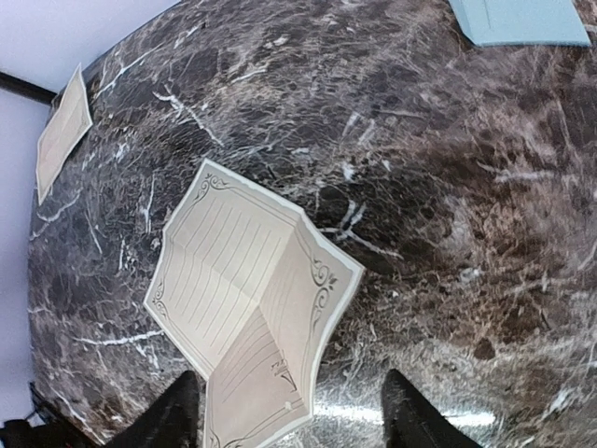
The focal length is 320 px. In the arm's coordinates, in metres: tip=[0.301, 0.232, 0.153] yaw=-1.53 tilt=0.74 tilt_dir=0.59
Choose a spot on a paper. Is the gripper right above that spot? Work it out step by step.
Paper: pixel (249, 293)
Where the gripper would land: (376, 324)
Offset right in the image ≈ -0.110 m
Offset up in the image ≈ 0.022 m
Image right, in the arm's axes = (cos(yaw), sin(yaw)) = (cos(-1.53), sin(-1.53)) = (0.041, -0.999)
Image up, in the arm's axes = (-sin(yaw), cos(yaw)) = (0.999, 0.041)
Move = offset right × image right + offset up × image up = -0.110 × (0.041, -0.999) + 0.022 × (0.999, 0.041) = (0.017, 0.111) m
Goal = tip + move = (0.301, 0.232) + (0.017, 0.111) = (0.318, 0.343) m
Length of the move = √(0.017² + 0.111²) = 0.112 m
Lined up (within 0.02 m)? 0.112 ≥ 0.02, so no
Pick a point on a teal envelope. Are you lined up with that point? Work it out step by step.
Teal envelope: pixel (490, 22)
Where the gripper would land: (376, 324)
Offset right in the image ≈ 0.125 m
Offset up in the image ≈ 0.235 m
Image right, in the arm's axes = (cos(yaw), sin(yaw)) = (cos(-1.53), sin(-1.53)) = (0.041, -0.999)
Image up, in the arm's axes = (-sin(yaw), cos(yaw)) = (0.999, 0.041)
Move = offset right × image right + offset up × image up = 0.125 × (0.041, -0.999) + 0.235 × (0.999, 0.041) = (0.240, -0.115) m
Goal = tip + move = (0.301, 0.232) + (0.240, -0.115) = (0.541, 0.117) m
Length of the move = √(0.240² + (-0.115)²) = 0.266 m
Lined up (within 0.02 m)? 0.266 ≥ 0.02, so no
